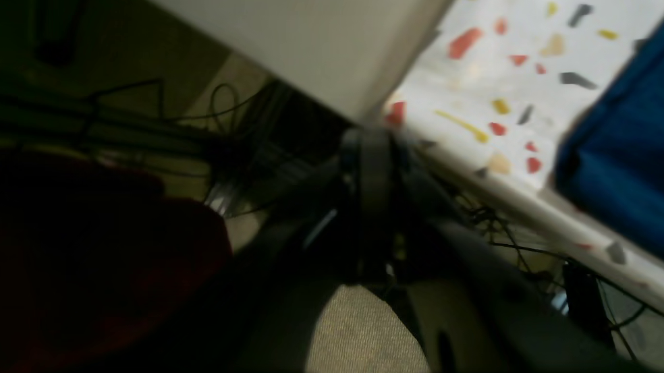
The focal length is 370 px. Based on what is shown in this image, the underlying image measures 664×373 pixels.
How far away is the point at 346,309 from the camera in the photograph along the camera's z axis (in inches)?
39.65

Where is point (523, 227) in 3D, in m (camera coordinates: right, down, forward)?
(0.099, 0.021, 0.180)

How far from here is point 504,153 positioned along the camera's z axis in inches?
6.77

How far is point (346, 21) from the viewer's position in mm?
207

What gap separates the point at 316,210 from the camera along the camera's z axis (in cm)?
8.5

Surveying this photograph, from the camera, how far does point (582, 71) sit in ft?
0.59

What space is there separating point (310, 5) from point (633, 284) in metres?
0.22

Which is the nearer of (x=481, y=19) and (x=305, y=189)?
(x=305, y=189)

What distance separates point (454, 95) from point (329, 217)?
130 mm

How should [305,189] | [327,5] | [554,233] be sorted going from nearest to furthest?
[305,189] → [554,233] → [327,5]

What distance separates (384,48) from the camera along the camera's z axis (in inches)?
7.96

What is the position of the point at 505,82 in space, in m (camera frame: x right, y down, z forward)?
(0.092, -0.055, 0.184)

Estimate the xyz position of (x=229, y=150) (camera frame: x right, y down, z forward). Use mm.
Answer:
(-235, -84, 878)

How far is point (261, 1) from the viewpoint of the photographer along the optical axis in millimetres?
217

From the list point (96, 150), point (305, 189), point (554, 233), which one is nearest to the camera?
point (305, 189)

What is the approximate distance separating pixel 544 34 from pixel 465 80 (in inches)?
1.92

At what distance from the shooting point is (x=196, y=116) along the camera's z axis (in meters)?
1.03

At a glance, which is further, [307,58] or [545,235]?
[307,58]

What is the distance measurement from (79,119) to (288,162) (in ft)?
1.69

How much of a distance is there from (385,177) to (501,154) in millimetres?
100

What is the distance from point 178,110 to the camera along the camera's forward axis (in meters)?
1.04

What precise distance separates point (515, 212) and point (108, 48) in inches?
49.98

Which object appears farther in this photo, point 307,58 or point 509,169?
point 307,58
